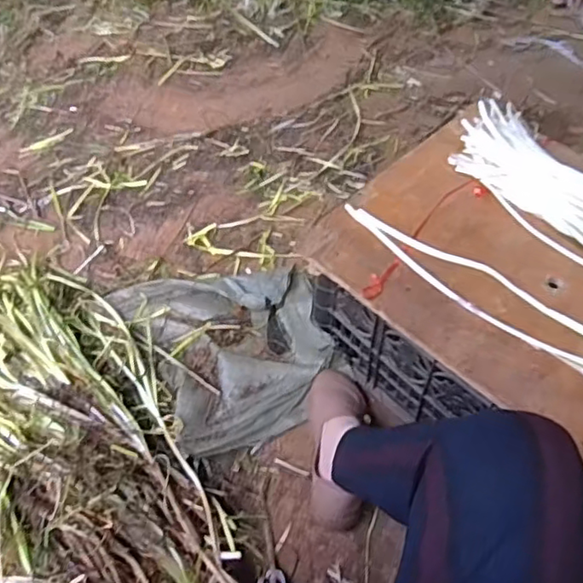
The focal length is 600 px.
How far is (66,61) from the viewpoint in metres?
1.553

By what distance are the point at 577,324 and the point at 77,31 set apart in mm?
1490

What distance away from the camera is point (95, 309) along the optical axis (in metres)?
1.041

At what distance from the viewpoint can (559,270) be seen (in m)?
0.735

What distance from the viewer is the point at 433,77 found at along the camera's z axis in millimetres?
1469

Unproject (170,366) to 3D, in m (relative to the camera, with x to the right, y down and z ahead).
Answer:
(-0.200, 0.126, 0.975)

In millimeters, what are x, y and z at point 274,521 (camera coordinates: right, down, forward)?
(-25, 331, 843)

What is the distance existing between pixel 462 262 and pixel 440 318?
0.091m

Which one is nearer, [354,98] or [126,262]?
[126,262]

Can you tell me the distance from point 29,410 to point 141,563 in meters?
0.273

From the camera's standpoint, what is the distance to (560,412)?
0.628 meters

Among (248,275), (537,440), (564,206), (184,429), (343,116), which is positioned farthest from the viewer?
(343,116)

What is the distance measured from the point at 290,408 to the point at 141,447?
0.241 metres

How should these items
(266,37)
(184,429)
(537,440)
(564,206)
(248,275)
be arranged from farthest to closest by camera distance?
(266,37) → (248,275) → (184,429) → (564,206) → (537,440)

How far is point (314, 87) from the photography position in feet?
4.755

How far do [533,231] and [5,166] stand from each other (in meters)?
1.084

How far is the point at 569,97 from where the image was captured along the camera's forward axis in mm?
1414

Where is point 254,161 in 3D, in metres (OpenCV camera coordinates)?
(-0.080, -0.272, 1.292)

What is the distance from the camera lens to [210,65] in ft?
4.982

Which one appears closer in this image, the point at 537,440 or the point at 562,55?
the point at 537,440

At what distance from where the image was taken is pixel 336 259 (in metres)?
0.751

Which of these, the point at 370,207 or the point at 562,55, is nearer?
the point at 370,207

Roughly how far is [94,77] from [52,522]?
1122mm
